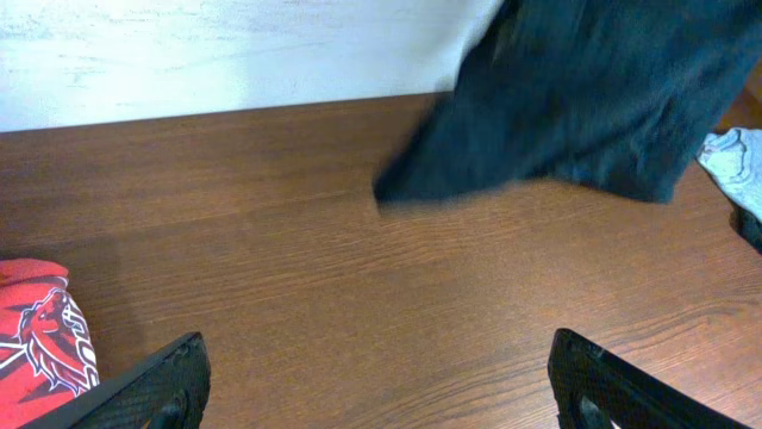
Would the hand remain short of the fabric at (x=49, y=373) following a 92 mm forward move along its axis? Yes.
I need to point straight at the fabric at (x=49, y=373). How much left/right, how much up/down? In mm, please. Just 241 mm to the left and 153 mm down.
